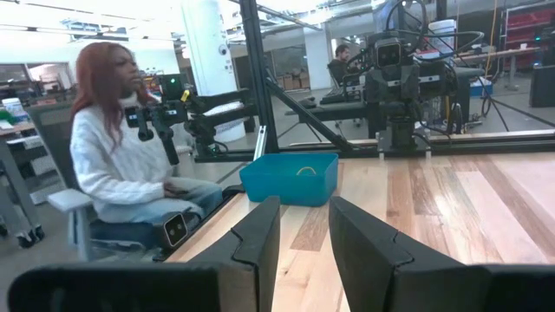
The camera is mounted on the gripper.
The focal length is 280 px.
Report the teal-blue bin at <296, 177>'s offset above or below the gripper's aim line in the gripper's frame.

You'd move 160 mm down.

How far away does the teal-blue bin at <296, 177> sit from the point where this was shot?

It's 518 mm away.

